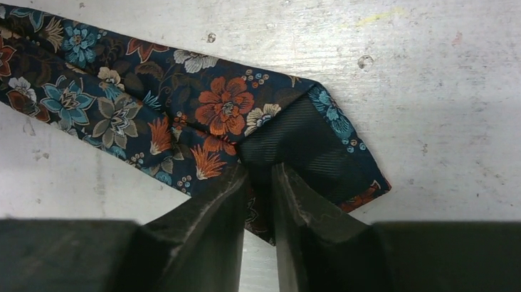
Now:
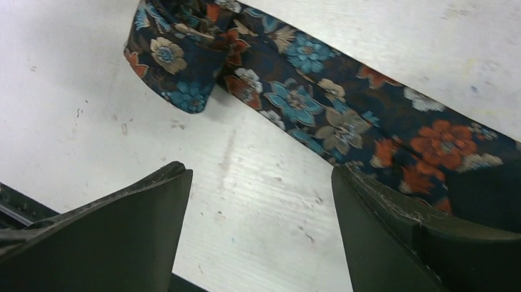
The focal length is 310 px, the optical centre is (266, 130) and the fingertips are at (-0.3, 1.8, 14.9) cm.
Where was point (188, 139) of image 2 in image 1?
[56, 168]
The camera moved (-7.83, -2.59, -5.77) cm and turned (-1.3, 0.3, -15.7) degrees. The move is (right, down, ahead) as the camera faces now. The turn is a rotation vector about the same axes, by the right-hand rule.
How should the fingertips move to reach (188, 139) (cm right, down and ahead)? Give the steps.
Match in image 1: (56, 168)
Lens distortion: small
Without the rotation = (56, 168) rotated by (1.3, -0.3, 15.7) degrees = (52, 103)
Disparity in x = 52 − 188 = -136 px
Pixels from centre = 52 − 266 = -214 px
Depth = (focal length × move right − pixels from centre × move ahead) / disparity = (310 × (-7.83) − (-214) × (-5.77)) / (-136) = (-2427.3 − 1234.78) / (-136) = -3662.08 / (-136) = 26.9 cm
Right of the camera = (x − centre x) × depth / focal length = (188 − 266) × 26.9 / 310 = -6.8 cm
Down from the camera = (y − centre y) × depth / focal length = (139 − 130) × 26.9 / 310 = 0.8 cm
From the fingertips = (right, down, depth) − fingertips = (-6.8, 0.8, 26.9) − (-0.3, 1.8, 14.9) = (-6.5, -1.0, 12.0) cm
Would closing now pinch that exact spot? no
